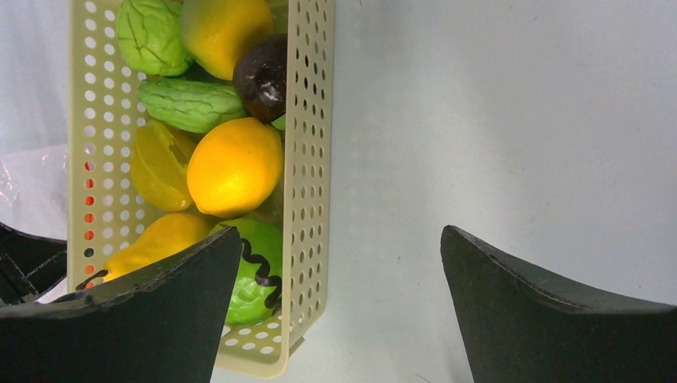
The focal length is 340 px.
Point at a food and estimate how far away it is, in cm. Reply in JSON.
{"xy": [193, 105], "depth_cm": 28.1}
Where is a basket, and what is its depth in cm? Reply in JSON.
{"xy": [111, 215], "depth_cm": 31.0}
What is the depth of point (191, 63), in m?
0.299
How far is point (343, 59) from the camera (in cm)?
28.2
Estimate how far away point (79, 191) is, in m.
0.285
